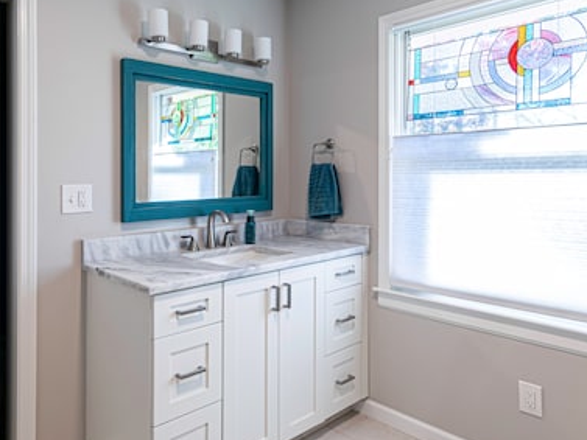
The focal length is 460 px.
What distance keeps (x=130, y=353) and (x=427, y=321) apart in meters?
1.44

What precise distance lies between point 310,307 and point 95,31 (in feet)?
5.27

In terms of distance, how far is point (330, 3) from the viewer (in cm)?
267

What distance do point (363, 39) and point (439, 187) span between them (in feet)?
3.00

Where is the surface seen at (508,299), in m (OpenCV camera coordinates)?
(0.92, 0.35, 2.11)

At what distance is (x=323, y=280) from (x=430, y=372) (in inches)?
27.3

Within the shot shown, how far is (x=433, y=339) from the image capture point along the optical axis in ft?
7.63

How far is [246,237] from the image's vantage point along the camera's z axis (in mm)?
2527

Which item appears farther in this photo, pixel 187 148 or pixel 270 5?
pixel 270 5

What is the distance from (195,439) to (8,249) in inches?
42.9

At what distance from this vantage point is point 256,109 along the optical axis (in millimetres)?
2698

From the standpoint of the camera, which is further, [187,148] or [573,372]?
[187,148]

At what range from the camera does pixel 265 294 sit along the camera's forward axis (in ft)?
6.50

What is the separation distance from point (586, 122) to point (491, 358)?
3.45 feet

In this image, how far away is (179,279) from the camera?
1.67 m

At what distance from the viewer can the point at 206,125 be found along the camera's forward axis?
2.40 m

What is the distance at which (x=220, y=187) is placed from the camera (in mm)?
2503

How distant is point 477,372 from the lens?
219 cm

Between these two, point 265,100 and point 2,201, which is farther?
point 265,100

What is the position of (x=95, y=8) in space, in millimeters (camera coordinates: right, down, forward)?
(-886, -943, 1943)

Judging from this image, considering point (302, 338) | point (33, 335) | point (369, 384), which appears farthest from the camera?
point (369, 384)

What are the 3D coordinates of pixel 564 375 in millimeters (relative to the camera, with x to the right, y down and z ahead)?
(1063, 621, 1957)

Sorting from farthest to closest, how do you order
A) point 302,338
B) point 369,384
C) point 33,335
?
point 369,384 → point 302,338 → point 33,335
